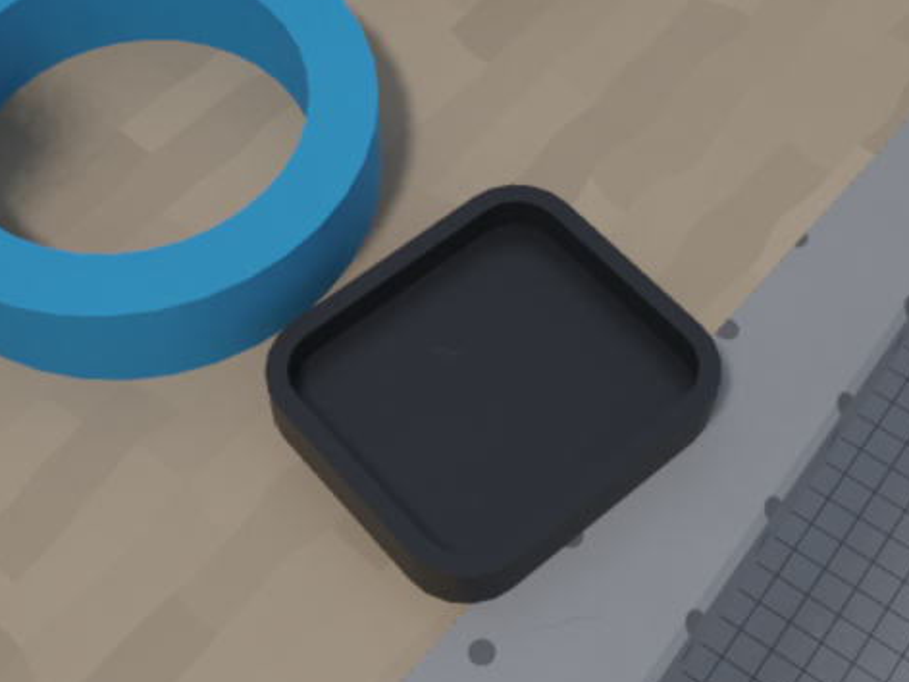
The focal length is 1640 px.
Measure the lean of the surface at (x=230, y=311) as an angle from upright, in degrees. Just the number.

0

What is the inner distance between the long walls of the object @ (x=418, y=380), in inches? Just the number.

2

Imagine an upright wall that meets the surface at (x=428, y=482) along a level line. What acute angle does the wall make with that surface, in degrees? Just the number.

90

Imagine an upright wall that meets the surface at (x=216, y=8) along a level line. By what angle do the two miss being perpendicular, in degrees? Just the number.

90

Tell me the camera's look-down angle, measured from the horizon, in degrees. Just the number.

59

